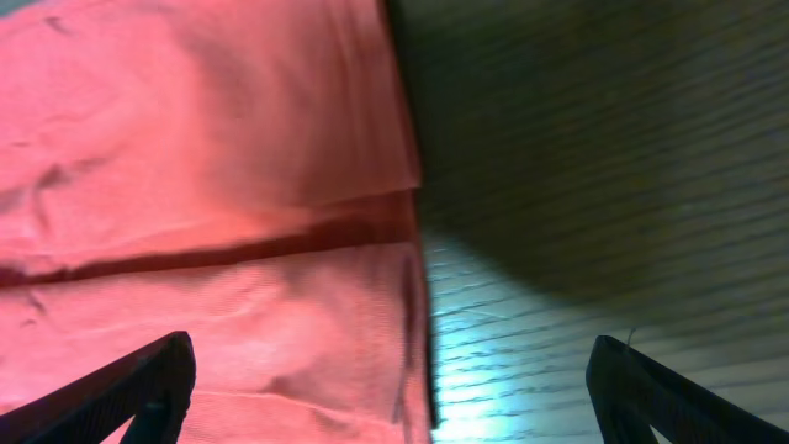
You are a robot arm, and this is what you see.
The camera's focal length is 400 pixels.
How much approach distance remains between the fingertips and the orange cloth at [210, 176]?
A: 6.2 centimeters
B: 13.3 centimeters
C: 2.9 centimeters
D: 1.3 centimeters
A
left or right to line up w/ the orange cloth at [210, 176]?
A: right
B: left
B
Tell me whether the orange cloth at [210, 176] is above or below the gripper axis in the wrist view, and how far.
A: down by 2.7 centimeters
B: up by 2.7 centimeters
B
